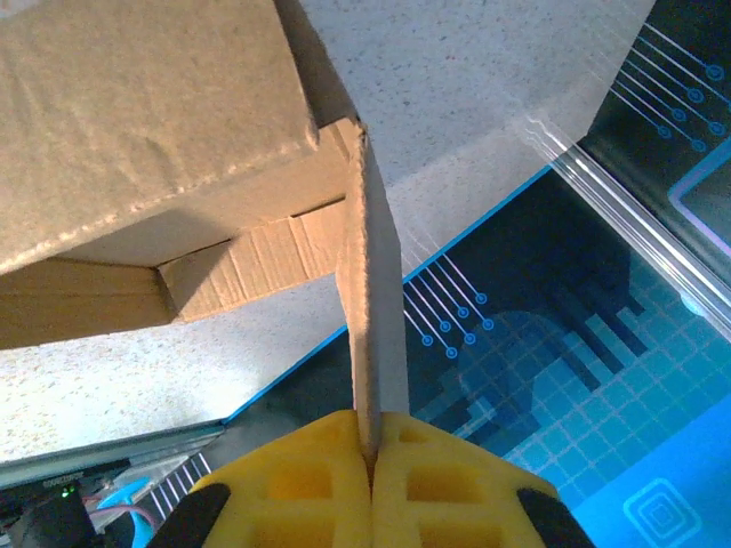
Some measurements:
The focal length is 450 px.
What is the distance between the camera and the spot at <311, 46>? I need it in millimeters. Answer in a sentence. The depth of the spot at <311, 46> is 86 millimeters.
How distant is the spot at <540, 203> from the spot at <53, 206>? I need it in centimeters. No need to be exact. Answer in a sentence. The direct distance between the spot at <53, 206> and the spot at <540, 203> works out to 74 centimeters.
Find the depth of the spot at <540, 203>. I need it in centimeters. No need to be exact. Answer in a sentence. In camera coordinates, the spot at <540, 203> has a depth of 73 centimeters.
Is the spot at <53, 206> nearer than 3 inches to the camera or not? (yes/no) no
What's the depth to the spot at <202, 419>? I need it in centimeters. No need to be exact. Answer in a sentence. The spot at <202, 419> appears at a camera distance of 62 centimeters.
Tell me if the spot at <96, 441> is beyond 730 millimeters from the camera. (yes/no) no
